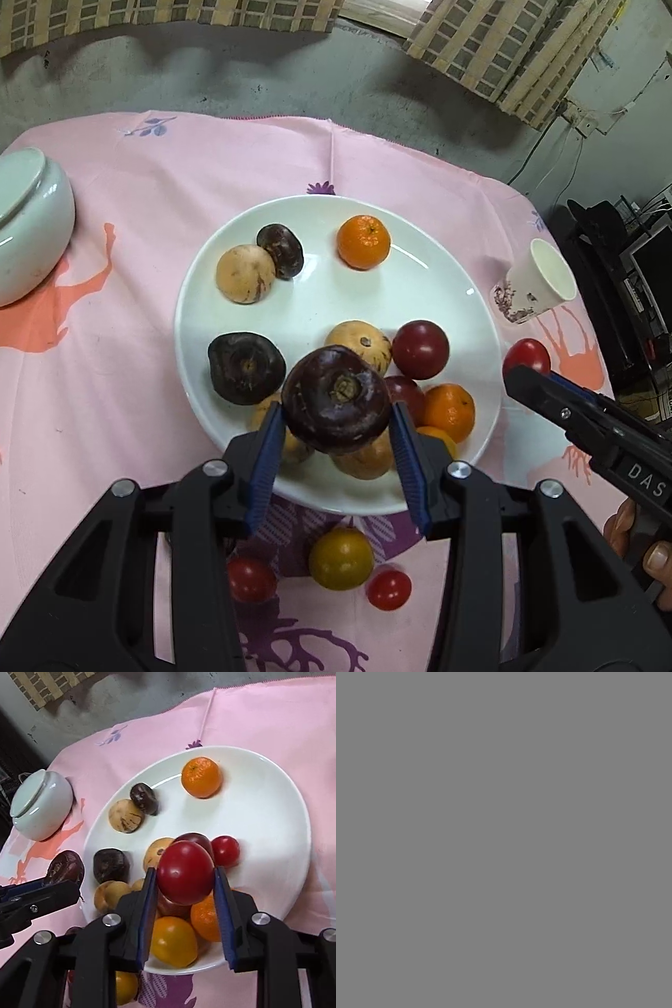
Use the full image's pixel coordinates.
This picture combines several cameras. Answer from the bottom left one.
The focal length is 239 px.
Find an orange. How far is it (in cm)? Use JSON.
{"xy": [204, 918], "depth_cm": 16.5}
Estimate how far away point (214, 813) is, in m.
0.263
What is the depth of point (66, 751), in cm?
57.9
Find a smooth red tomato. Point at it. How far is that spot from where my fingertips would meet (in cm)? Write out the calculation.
Where the fingertips would meet: pixel (189, 880), depth ≈ 12.9 cm
Smooth red tomato: pixel (185, 873), depth ≈ 10.9 cm
Ahead = object depth - fingertip depth = 10.9 - 12.9 = -2.0 cm
Right of the fingertips ≈ -0.2 cm
Down from the fingertips ≈ -0.9 cm
Straight-line distance = √(ahead² + right² + down²) = √((-2.0)² + (-0.2)² + (-0.9)²) = 2.2 cm
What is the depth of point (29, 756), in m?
1.220
